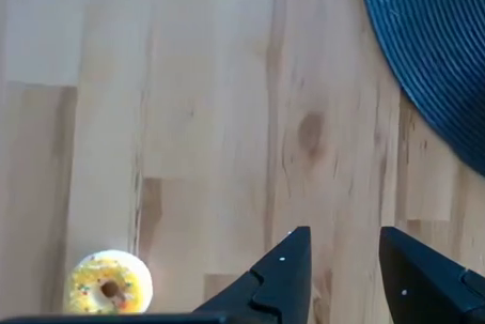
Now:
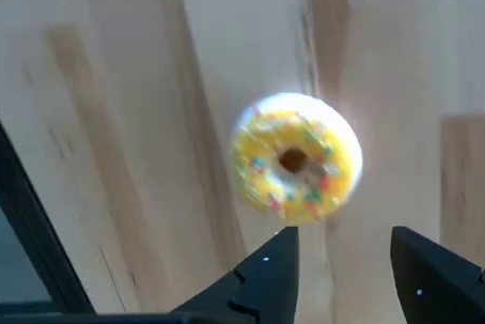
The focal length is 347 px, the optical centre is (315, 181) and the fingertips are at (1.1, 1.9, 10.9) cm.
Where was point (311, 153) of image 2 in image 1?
[120, 285]
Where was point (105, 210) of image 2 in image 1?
out of view
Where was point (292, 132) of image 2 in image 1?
[110, 271]
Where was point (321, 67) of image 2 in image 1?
[139, 238]
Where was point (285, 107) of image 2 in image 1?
[110, 257]
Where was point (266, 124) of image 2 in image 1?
[95, 265]
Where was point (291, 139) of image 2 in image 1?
[109, 276]
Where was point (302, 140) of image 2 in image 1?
[116, 277]
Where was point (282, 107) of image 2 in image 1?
[108, 257]
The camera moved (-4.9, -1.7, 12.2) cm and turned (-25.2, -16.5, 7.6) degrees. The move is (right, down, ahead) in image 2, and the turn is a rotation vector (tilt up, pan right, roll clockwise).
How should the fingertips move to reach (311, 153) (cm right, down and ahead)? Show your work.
In image 1: (120, 285)
Lens distortion: small
With the camera's turn undone = (120, 285) rotated by (25.2, 16.5, -7.6) degrees = (245, 141)
Shift in x = 245 - 311 = -66 px
Pixels from centre = 245 - 315 = -70 px
Depth = (focal length * move right - pixels from centre * move ahead) / shift = (347 * (-4.9) - (-70) * 12.2) / (-66) = (-1700.3 - (-854)) / (-66) = -846.3 / (-66) = 12.8 cm
Right of the camera = (x - centre x) * depth / focal length = (311 - 315) * 12.8 / 347 = -0.1 cm
Down from the camera = (y - centre y) * depth / focal length = (153 - 181) * 12.8 / 347 = -1.0 cm
Offset = (right, down, depth) - fingertips = (-0.1, -1.0, 12.8) - (1.1, 1.9, 10.9) = (-1.2, -2.9, 1.9) cm
Would the fingertips close on that exact spot? no
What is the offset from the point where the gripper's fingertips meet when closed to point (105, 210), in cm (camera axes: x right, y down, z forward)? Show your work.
In image 1: out of view, so can't triangulate
Depth by eye ~ 16.3 cm
Right of the camera = (x - centre x) * depth / focal length = (105 - 315) * 16.3 / 347 = -9.9 cm
Down from the camera = (y - centre y) * depth / focal length = (210 - 181) * 16.3 / 347 = 1.4 cm
Offset = (right, down, depth) - fingertips = (-9.9, 1.4, 16.3) - (1.1, 1.9, 10.9) = (-11.0, -0.5, 5.4) cm
Would the fingertips close on that exact spot? no
